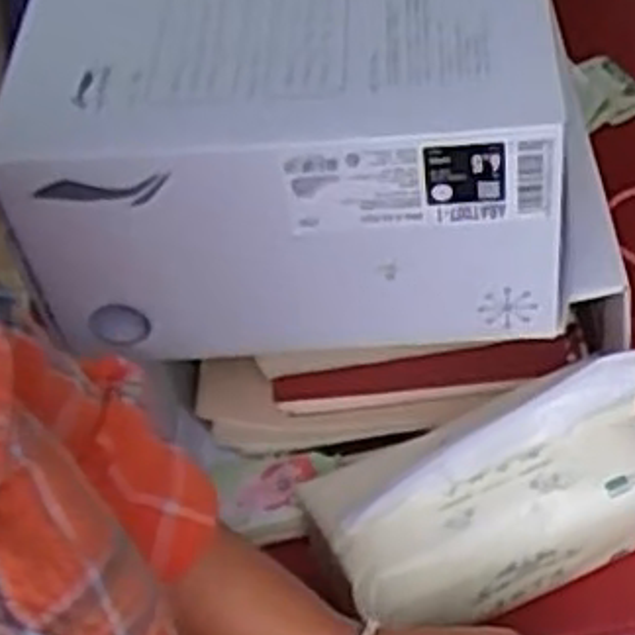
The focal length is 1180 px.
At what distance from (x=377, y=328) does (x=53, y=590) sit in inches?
11.08

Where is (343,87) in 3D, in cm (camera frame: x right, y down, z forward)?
(1.2, -9.2, 47.9)

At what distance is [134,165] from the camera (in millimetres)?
475

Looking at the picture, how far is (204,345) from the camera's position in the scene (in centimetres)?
55.2

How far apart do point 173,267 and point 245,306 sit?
0.036m

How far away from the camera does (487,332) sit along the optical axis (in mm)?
538

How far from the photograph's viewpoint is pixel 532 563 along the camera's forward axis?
1.827 feet

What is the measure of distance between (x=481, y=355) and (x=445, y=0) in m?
0.230

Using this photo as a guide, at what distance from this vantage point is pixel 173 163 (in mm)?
473

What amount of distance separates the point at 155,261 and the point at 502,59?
170 millimetres

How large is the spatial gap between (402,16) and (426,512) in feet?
0.740

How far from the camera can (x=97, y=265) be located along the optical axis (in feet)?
1.718

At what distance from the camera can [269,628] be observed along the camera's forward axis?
44.2 centimetres

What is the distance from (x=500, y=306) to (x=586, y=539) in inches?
5.08

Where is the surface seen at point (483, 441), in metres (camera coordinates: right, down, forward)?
(0.079, 0.060, 0.555)

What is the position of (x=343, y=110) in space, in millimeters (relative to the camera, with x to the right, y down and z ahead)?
(11, -81, 470)

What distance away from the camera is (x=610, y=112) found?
2.712 feet

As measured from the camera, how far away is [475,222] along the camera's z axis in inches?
19.32
